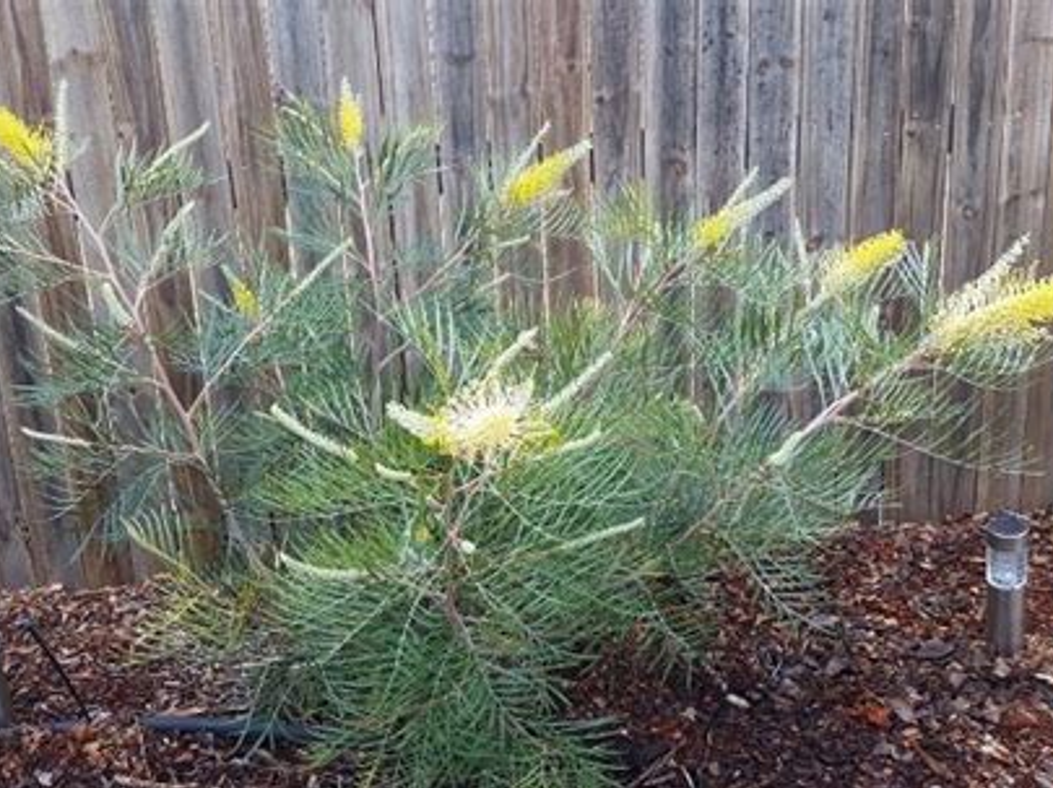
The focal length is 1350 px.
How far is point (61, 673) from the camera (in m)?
2.27
